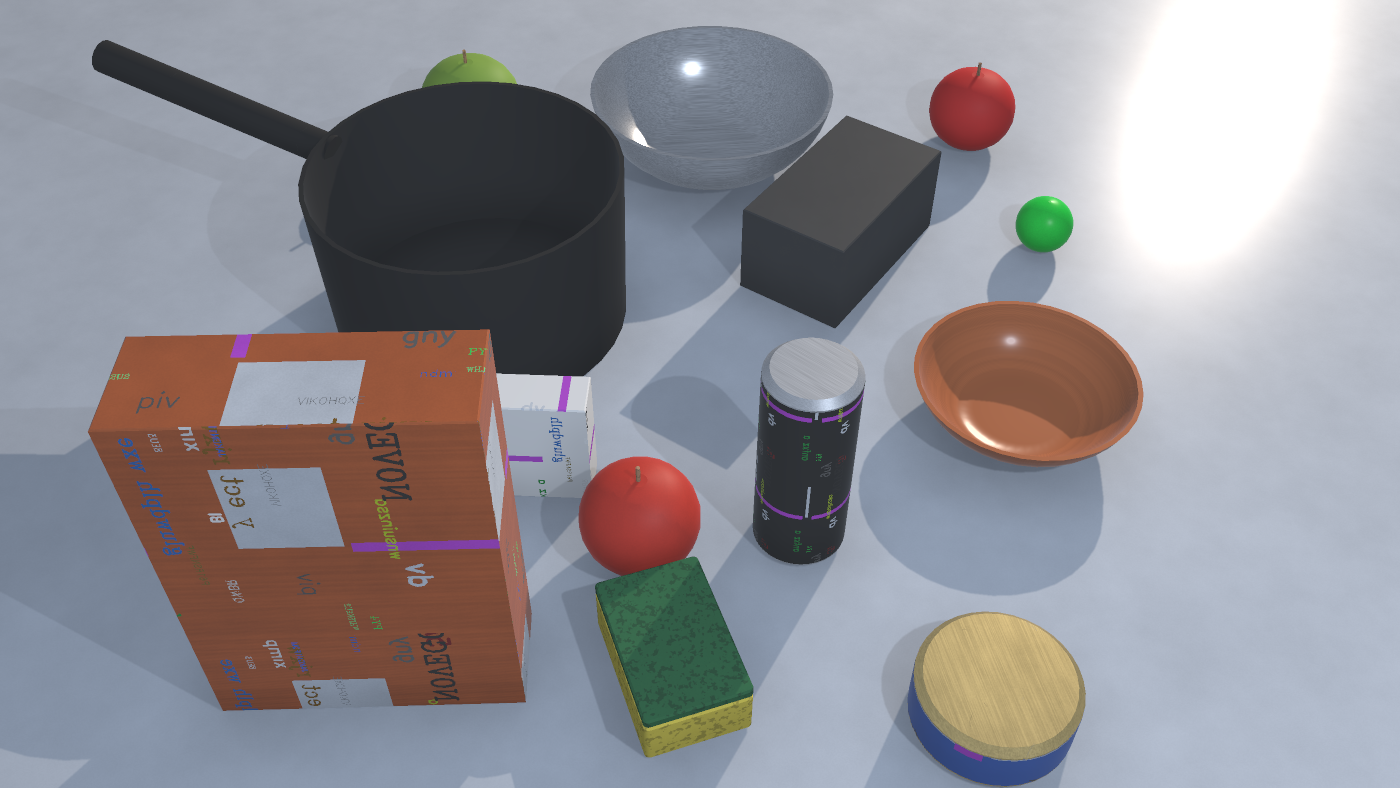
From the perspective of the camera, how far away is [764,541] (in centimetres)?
73.9

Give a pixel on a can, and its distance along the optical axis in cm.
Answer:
[995,698], 64.4 cm

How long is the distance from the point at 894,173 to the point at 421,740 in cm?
48.2

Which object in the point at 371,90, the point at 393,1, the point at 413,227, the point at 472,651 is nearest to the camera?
the point at 472,651

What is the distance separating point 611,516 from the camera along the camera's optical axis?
2.288ft

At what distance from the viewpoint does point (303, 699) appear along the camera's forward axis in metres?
0.671

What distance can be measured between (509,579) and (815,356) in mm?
190

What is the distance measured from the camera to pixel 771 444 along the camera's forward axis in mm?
680

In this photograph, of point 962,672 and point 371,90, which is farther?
point 371,90

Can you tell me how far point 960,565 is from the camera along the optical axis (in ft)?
2.443

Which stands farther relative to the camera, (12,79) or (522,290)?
(12,79)

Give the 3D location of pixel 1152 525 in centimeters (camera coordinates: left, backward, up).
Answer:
(-26.4, -76.6, -7.7)

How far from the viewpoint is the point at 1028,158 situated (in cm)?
101.9

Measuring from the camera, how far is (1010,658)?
661mm

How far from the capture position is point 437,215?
0.943 metres

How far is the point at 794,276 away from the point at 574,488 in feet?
0.713

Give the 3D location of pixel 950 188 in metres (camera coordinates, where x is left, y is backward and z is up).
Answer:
(-0.190, -0.992, 0.155)

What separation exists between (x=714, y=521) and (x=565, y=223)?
28.4cm
